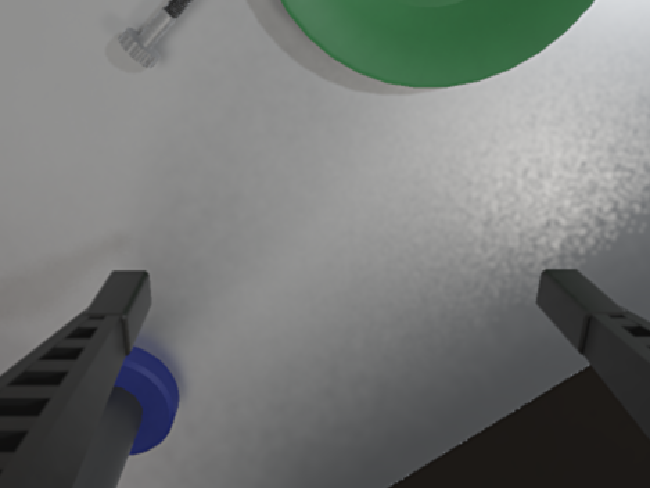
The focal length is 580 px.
<question>How far from the camera would you say the bolt @ (164, 20) is?</question>
<answer>about 307 millimeters</answer>
<question>Depth estimate for the point at (10, 340), please.</question>
<answer>about 408 millimeters</answer>
<question>From this vantage point, how far off is the point at (201, 286)?</question>
<answer>about 393 millimeters</answer>
<question>I'd like the distance from the camera to the point at (318, 398).</question>
<answer>about 433 millimeters</answer>
<question>How far into the scene is the point at (552, 368), counting from the camera?</question>
<answer>about 424 millimeters</answer>
<question>For the log: distance between the bolt @ (164, 20) and the point at (325, 377)?</question>
<answer>about 265 millimeters</answer>
<question>Give me the depth of the point at (438, 344).</question>
<answer>about 415 millimeters</answer>
